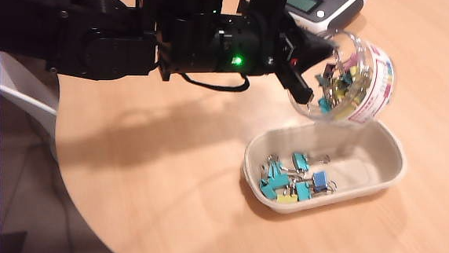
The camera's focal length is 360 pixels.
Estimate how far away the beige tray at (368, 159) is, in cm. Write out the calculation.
Real size ≈ 19.3 cm
Edge pixels: (245, 178), (400, 146)
Size in the image = sqrt((400 - 245)^2 + (178 - 146)^2) = 158 px
Depth = focal length * real size / size in the image = 360 * 19.3 / 158 = 44.0 cm
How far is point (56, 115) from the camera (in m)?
0.571
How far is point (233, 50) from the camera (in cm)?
33.4
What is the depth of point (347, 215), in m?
0.437
